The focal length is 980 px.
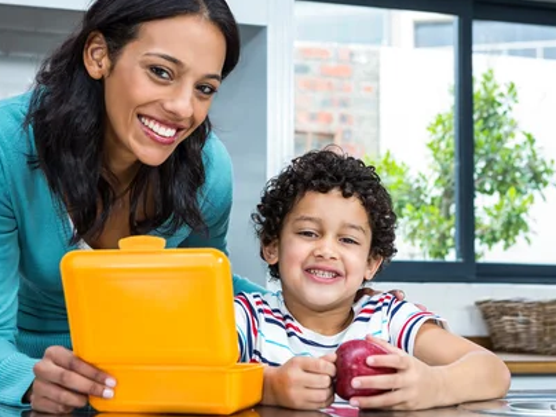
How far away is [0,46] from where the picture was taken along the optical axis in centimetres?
270

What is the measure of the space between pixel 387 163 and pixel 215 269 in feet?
8.60

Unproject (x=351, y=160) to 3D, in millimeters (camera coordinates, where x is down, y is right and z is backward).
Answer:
(-81, 123, -1643)

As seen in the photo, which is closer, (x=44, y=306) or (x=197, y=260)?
(x=197, y=260)

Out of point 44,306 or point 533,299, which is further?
point 533,299

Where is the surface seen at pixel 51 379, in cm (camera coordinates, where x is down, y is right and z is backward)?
(19, -25, -107)

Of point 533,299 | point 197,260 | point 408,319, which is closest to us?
point 197,260

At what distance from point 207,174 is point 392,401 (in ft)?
2.32

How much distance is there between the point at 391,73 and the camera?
11.4 ft

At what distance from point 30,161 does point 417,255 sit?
2155 millimetres

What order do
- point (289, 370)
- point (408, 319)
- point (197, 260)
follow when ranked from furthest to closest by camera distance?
1. point (408, 319)
2. point (289, 370)
3. point (197, 260)

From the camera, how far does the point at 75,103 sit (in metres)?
1.48

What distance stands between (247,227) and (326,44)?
42.1 inches

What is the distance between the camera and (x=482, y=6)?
350cm

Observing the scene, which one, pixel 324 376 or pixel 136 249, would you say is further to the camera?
pixel 324 376

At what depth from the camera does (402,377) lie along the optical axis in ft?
3.60

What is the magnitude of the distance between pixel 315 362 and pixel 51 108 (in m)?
0.62

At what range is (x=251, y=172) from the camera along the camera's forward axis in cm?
254

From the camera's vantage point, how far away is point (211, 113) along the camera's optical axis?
274 cm

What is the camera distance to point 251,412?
107 cm

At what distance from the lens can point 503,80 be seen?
3.62 m

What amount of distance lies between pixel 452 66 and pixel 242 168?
48.2 inches

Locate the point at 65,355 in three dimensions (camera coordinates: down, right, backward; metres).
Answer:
(0.16, -0.23, -1.05)
